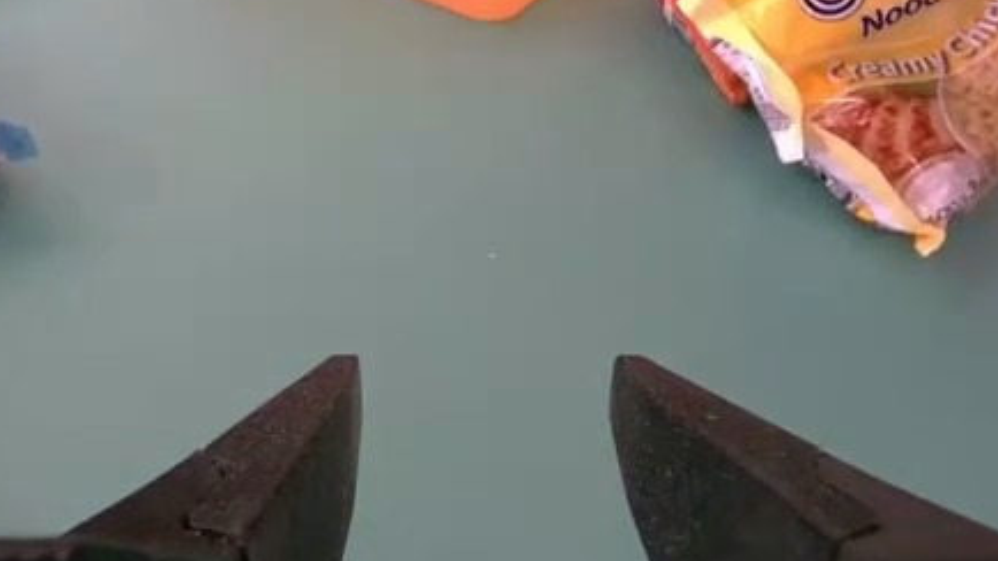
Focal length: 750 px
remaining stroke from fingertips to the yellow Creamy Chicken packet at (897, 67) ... 168mm
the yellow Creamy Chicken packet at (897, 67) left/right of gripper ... right
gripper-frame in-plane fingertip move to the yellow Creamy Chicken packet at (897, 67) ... right by 155mm; up by 30mm
